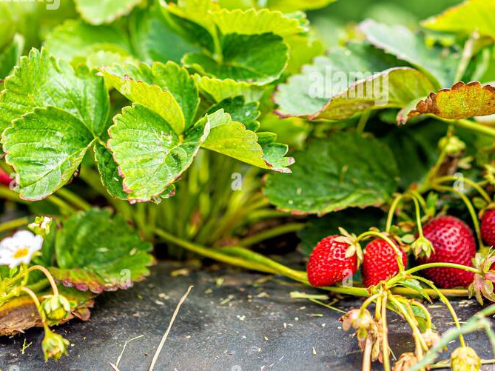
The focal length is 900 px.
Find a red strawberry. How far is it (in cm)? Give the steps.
Position in the image: (450, 251)
Endpoints: (447, 217), (453, 287)
Size in pixels = sqrt((453 - 447)^2 + (287 - 217)^2) = 70 px
True size: about 3.2 cm
Distance from the camera = focal length * true size / size in pixels = 900 * 3.2 / 70 = 41.1 cm
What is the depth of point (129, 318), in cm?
40.4
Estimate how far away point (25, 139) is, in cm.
38.2
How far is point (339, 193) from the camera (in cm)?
43.6
